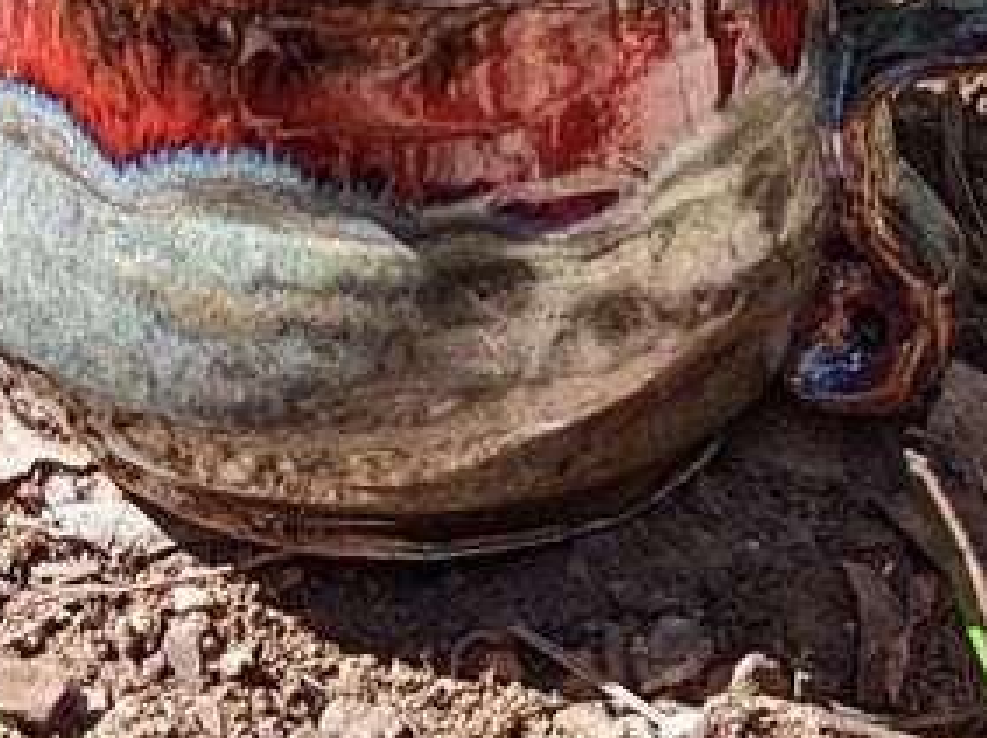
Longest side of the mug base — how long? About 2.4 inches.
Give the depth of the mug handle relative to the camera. 18.0 inches.
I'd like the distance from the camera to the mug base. I'd say 18.0 inches.
